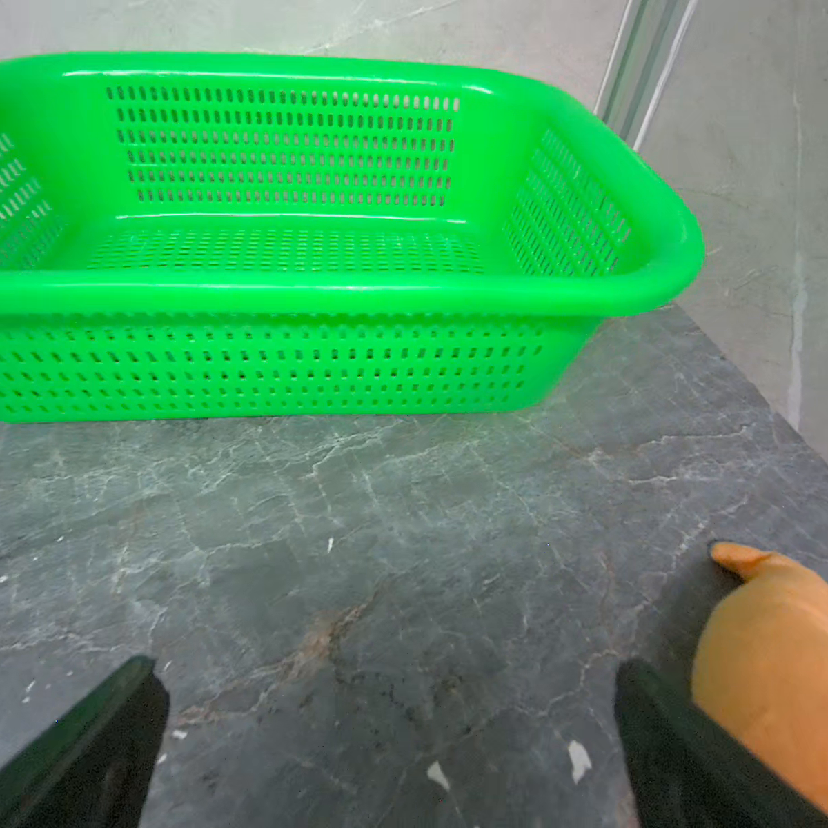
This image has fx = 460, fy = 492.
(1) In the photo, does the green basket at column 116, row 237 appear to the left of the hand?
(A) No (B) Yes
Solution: (B) Yes
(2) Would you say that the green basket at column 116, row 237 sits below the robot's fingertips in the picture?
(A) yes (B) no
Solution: (B) no
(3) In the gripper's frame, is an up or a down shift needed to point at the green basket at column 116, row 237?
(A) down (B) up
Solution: (B) up
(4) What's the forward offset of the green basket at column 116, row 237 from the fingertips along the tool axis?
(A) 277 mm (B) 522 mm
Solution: (A) 277 mm
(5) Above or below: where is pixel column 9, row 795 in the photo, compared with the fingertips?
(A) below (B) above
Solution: (A) below
